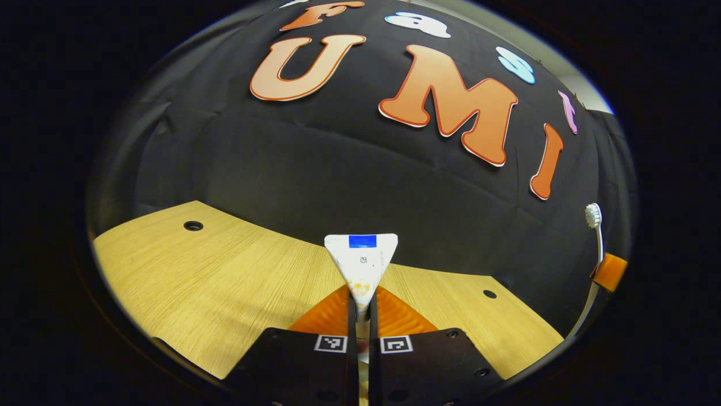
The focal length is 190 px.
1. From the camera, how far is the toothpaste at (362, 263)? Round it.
12 centimetres.
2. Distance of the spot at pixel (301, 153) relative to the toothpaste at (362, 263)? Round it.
38 centimetres.
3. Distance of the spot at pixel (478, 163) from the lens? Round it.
42 centimetres.
